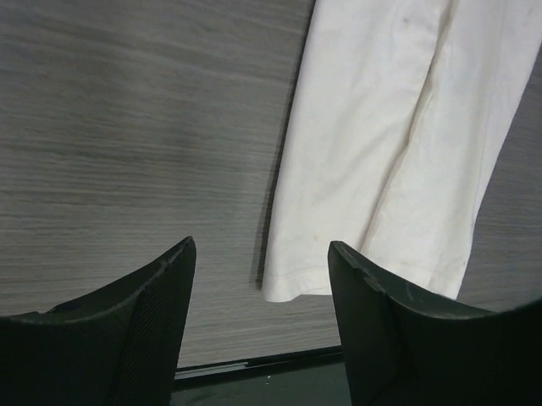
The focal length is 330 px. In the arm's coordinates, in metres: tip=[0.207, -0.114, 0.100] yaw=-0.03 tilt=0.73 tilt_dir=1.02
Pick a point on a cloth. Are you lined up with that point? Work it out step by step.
Cloth: pixel (411, 85)
Spot straight below the gripper: (210, 198)
Gap right in the picture ≈ 0.172 m
Gap up in the picture ≈ 0.081 m
Picture right, in the arm's axes = (cos(yaw), sin(yaw)) = (cos(-0.03), sin(-0.03)) = (1.000, -0.030)
Picture up, in the arm's axes = (-sin(yaw), cos(yaw)) = (0.030, 1.000)
Move = gap right × picture right + gap up × picture up = 0.172 × (1.000, -0.030) + 0.081 × (0.030, 1.000) = (0.174, 0.076) m
New position = tip + move = (0.207, -0.114) + (0.174, 0.076) = (0.381, -0.038) m
Length of the move = √(0.174² + 0.076²) = 0.190 m
Lined up (within 0.02 m)? 0.190 ≥ 0.02, so no
